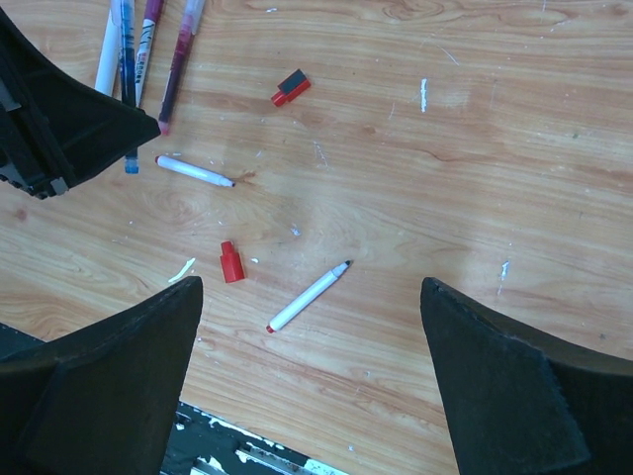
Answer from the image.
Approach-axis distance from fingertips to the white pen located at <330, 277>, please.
Approx. 9 cm.
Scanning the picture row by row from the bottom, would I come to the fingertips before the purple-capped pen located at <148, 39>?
Yes.
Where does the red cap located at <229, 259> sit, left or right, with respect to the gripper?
Left.
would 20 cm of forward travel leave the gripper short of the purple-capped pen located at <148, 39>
Yes.
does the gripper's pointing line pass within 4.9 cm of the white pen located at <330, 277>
No.
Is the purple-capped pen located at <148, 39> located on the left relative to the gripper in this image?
Yes.
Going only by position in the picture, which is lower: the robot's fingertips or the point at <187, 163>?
The robot's fingertips.
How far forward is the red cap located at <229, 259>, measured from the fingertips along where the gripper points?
Approx. 11 cm.
